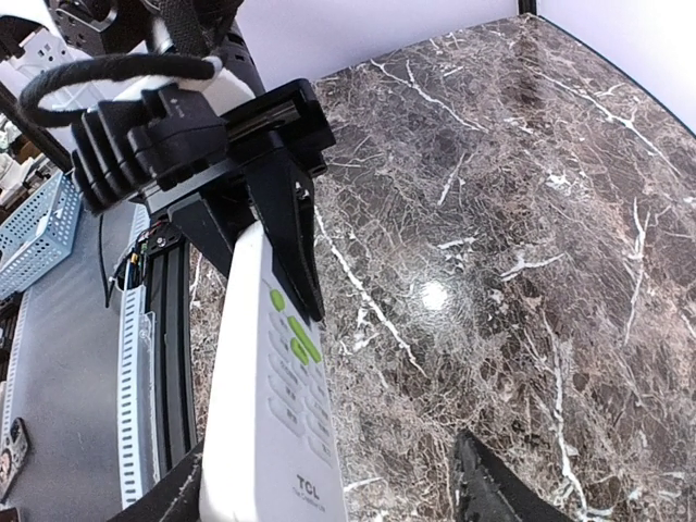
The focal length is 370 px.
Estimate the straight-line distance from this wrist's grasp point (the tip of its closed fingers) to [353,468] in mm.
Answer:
230

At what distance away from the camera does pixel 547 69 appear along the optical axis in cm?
45.7

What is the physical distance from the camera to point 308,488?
85mm

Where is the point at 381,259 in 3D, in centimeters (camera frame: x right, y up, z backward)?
(4.5, 0.3, -38.4)

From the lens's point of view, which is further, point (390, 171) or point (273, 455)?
point (390, 171)

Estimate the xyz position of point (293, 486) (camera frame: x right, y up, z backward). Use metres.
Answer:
(-0.011, -0.055, -0.079)

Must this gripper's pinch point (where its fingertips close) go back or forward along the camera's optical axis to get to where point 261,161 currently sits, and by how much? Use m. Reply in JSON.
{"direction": "forward", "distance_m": 0.057}

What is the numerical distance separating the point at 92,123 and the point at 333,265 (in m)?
0.333

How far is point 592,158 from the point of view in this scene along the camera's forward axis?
14.13 inches

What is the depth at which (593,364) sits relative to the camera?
261 mm

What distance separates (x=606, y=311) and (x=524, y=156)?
20.6 cm

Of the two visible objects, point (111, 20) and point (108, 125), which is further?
point (111, 20)

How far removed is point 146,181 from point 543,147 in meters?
0.443

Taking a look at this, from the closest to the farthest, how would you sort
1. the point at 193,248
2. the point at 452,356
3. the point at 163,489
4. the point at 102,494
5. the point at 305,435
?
the point at 163,489, the point at 305,435, the point at 452,356, the point at 102,494, the point at 193,248

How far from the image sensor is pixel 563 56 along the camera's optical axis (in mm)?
463

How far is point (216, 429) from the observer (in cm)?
8.0

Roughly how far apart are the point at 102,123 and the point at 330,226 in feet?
1.180

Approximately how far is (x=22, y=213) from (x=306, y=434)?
954 millimetres

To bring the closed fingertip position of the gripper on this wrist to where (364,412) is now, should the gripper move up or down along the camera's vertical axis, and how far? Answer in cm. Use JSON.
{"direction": "down", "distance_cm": 8.0}

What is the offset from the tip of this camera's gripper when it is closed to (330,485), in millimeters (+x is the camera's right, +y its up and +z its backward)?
(-3, -15, -4)

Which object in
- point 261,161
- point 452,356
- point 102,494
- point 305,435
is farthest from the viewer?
point 102,494

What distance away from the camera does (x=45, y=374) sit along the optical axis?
468 millimetres

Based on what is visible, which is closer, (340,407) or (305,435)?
(305,435)

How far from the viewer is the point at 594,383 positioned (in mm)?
253

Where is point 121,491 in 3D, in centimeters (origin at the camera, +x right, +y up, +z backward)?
(-25.4, -26.9, -33.0)

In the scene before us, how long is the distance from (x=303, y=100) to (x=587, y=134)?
0.410m

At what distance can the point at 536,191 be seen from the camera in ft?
1.190
